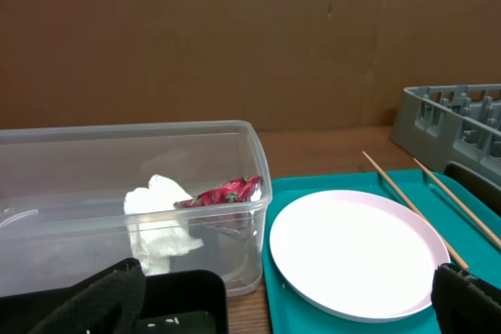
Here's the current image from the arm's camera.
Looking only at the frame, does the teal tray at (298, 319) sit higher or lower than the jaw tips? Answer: lower
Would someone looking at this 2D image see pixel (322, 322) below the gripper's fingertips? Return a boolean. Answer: true
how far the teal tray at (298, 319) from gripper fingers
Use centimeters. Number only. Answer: 19.5
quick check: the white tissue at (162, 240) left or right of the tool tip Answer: left
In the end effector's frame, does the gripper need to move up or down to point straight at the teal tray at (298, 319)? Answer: down
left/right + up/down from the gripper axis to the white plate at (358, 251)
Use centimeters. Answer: 7.5 to the right and 15.6 down
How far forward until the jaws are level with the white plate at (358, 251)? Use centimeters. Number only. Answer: 18.7
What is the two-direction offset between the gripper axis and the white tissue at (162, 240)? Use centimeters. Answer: 10.1 to the left and 8.4 down
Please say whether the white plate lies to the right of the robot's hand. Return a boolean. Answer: true
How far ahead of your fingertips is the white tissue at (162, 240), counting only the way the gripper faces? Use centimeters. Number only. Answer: 11.8
